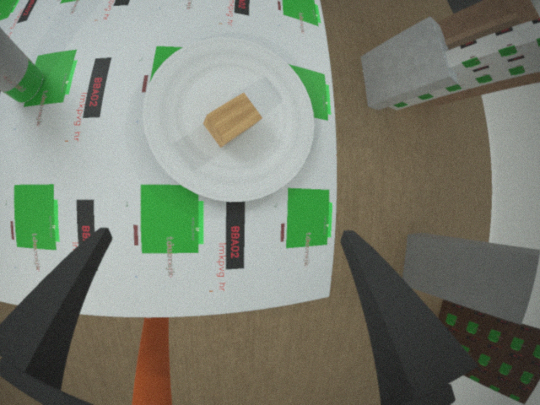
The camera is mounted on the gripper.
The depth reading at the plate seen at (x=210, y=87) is 26.6 centimeters.
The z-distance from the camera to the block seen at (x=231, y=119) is 24.4 centimeters.
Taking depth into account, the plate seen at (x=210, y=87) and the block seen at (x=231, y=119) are 6.6 centimeters apart.
